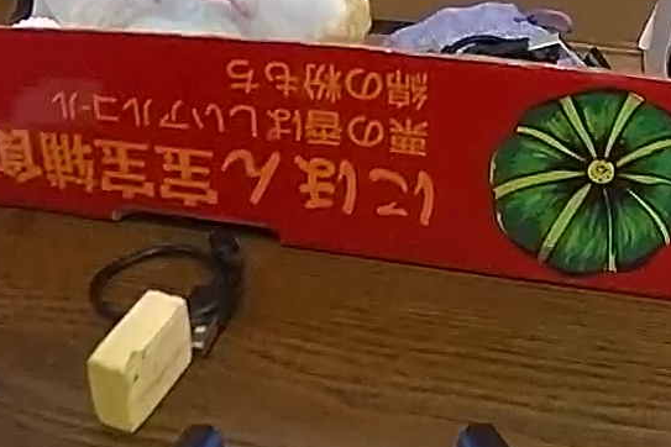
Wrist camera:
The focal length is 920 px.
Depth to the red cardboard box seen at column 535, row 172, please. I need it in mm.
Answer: 255
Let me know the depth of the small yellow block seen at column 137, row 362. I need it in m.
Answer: 0.216
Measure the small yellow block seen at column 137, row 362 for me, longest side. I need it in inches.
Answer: 1.4
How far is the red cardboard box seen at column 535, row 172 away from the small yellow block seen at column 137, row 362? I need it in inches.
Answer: 4.7
